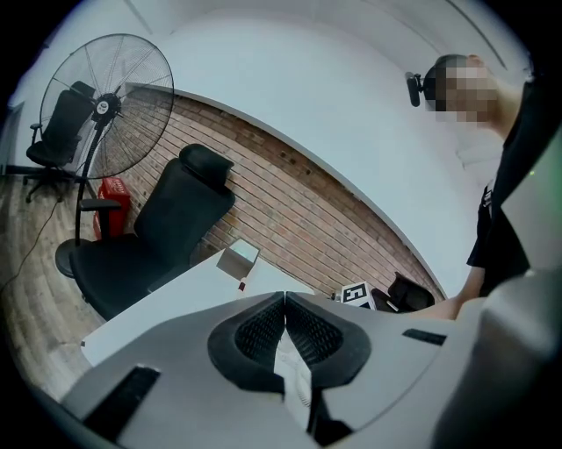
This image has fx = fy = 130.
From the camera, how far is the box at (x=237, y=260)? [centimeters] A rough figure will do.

Approx. 48 cm

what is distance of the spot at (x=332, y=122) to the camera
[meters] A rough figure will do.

Approx. 0.64 m

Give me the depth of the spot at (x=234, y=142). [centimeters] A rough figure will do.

Approx. 76 cm

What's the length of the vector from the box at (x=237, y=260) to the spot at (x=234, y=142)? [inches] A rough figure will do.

Approx. 30 in

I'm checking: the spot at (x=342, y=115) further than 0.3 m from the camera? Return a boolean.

True

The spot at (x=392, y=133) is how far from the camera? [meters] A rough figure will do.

Approx. 0.64 m

